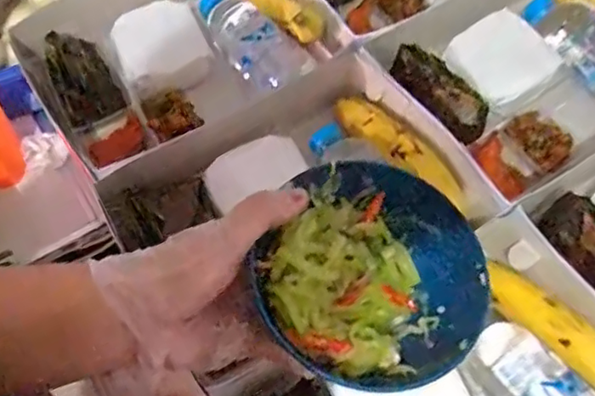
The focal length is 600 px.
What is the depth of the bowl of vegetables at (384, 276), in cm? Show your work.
Edge pixels: (249, 275), (488, 275)
Actual span ≈ 14.5 cm
Apparent span = 488 - 249 = 239 px
Distance = focal length * actual span / apparent span = 600 * 14.5 / 239 = 36.4 cm
